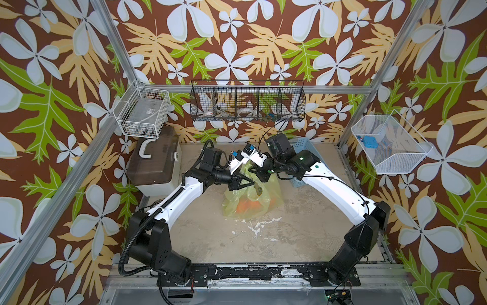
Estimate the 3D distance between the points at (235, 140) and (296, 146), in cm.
40.3
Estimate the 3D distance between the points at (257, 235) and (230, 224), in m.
0.14
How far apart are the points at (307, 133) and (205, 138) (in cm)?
67.2
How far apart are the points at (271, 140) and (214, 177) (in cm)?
23.7
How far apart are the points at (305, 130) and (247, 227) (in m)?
0.71
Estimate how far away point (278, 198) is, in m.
0.85
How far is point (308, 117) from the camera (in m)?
1.11
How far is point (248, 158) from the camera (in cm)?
67.0
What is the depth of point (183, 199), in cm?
51.8
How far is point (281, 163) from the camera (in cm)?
60.5
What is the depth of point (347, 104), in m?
1.05
